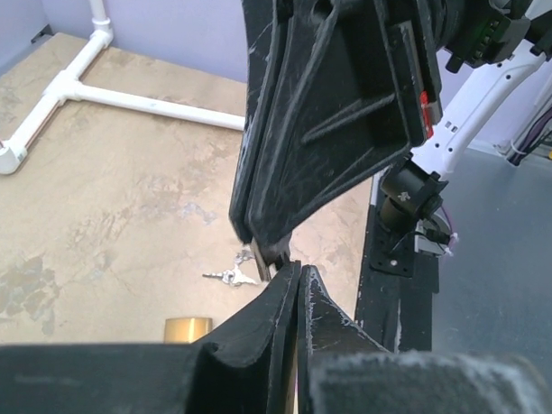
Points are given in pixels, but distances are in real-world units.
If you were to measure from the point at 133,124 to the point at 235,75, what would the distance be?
9.88 inches

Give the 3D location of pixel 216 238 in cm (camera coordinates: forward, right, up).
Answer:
(59.7, -8.8, -4.8)

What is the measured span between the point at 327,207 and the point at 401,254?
14.6cm

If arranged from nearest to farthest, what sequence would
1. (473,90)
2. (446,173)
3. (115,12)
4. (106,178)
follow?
(473,90) → (446,173) → (106,178) → (115,12)

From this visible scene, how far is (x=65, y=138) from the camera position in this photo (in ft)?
2.247

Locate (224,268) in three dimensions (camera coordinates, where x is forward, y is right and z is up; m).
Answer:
(0.569, -0.072, -0.088)

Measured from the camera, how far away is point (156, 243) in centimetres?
58.3

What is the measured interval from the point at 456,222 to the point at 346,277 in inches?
9.51

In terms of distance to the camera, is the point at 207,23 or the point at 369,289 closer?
the point at 369,289

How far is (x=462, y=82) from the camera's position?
73.2 cm

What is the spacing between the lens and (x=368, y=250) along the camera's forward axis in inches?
23.82

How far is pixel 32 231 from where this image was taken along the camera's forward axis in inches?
22.62

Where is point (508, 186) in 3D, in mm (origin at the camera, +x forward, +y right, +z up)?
(730, 468, 42)

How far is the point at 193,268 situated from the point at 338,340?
1.670 feet

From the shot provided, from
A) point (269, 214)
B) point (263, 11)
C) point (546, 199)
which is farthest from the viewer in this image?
point (546, 199)

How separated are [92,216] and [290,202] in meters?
0.544

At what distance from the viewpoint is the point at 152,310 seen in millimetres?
522

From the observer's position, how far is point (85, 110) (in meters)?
0.730

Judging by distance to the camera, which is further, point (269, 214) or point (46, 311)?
point (46, 311)

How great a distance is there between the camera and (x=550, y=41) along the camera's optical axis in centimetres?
39.9

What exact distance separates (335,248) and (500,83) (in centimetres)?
32.5

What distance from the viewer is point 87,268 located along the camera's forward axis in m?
0.549

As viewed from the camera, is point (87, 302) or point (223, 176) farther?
point (223, 176)
